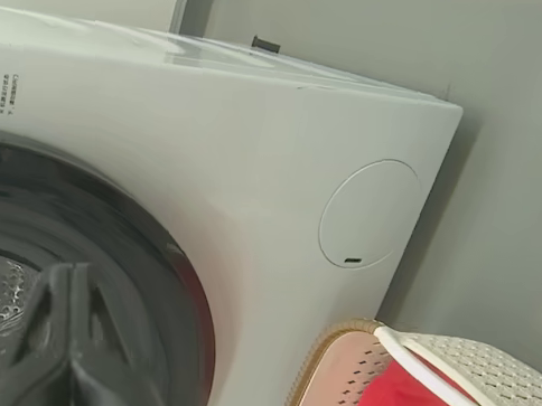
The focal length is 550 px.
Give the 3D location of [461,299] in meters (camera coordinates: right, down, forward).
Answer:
(0.173, 0.093, 0.588)

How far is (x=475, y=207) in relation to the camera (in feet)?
1.948

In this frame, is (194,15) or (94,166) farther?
(194,15)

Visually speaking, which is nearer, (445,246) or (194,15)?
(445,246)

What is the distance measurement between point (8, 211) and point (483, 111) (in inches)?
17.63

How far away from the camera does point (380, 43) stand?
0.737m

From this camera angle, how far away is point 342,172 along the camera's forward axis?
0.534 m

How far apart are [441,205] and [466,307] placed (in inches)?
4.11

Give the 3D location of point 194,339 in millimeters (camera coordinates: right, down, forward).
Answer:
(-65, 121, 486)

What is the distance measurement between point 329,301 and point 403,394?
0.115 metres

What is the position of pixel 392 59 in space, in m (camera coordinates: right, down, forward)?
(0.128, -0.159, 0.713)

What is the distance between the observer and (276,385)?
58.3 centimetres

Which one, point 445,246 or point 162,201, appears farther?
point 445,246

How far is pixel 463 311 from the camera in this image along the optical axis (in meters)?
0.582

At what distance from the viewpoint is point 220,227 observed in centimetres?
49.3

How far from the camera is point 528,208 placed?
55.3 cm

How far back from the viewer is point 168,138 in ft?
1.459

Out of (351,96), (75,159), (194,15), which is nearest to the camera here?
(75,159)

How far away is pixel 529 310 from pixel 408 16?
350 millimetres

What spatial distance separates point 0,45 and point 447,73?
452 mm

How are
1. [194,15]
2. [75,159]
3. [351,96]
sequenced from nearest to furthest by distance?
1. [75,159]
2. [351,96]
3. [194,15]

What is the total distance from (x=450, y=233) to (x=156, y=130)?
32.1 cm

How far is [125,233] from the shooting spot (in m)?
0.429
